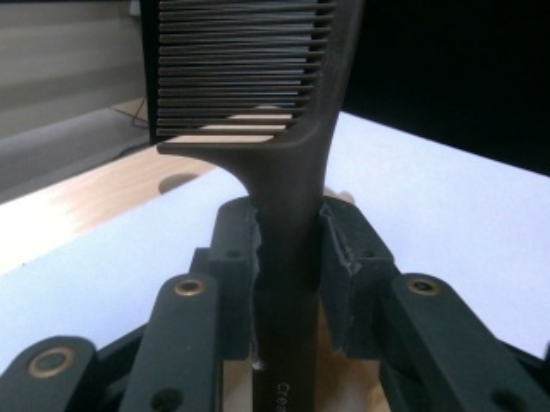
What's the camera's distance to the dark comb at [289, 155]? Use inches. 3.2
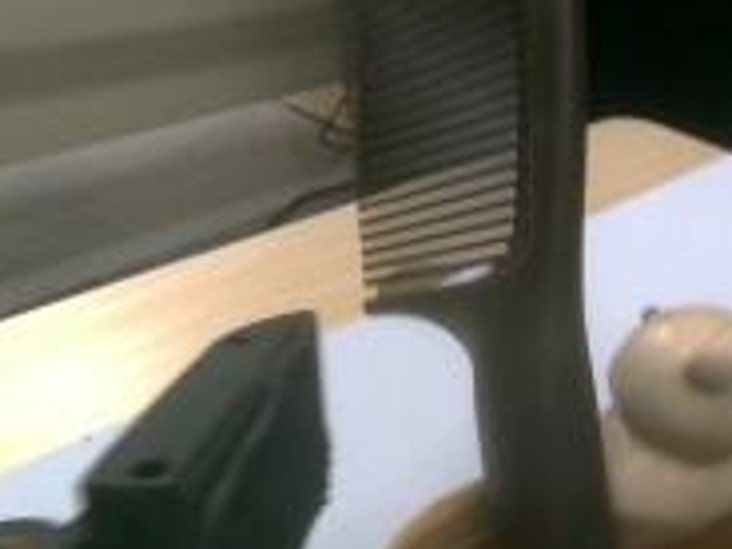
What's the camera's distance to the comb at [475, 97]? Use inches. 3.7
